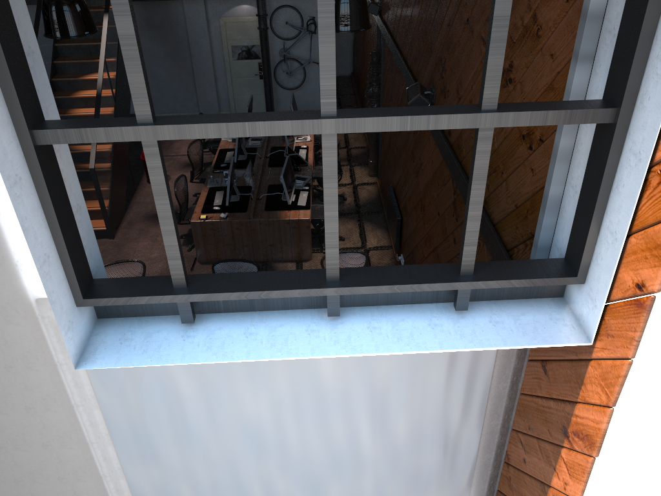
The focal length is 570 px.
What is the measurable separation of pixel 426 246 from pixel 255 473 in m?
3.40

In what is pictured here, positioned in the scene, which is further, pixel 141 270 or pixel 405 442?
pixel 141 270

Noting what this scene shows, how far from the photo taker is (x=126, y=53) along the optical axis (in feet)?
6.70

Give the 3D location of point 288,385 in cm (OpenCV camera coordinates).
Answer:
(-25, 84, 350)

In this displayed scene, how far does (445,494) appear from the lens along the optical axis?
13.8ft

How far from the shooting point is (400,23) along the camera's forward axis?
25.0 ft

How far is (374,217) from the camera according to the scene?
972 centimetres

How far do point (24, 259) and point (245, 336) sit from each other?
4.03 ft

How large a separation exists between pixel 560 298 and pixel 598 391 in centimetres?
50

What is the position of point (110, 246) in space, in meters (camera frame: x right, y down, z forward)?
(-3.51, -0.03, 9.15)

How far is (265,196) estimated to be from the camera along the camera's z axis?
29.2ft

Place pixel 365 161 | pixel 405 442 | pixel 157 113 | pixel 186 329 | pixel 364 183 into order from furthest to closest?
pixel 157 113 → pixel 365 161 → pixel 364 183 → pixel 405 442 → pixel 186 329

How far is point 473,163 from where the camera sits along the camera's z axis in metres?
2.36

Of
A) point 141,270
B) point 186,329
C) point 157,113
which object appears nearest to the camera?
point 186,329

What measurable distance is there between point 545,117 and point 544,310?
1.03m

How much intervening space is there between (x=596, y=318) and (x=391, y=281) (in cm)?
92

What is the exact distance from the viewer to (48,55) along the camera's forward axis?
983cm

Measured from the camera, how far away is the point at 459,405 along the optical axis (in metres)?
3.68

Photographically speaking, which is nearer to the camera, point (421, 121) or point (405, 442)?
point (421, 121)

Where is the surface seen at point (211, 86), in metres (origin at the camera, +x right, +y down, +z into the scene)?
(-2.77, -3.75, 13.29)

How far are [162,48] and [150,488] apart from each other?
36.5 ft

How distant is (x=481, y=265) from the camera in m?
2.72

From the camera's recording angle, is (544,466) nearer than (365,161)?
Yes
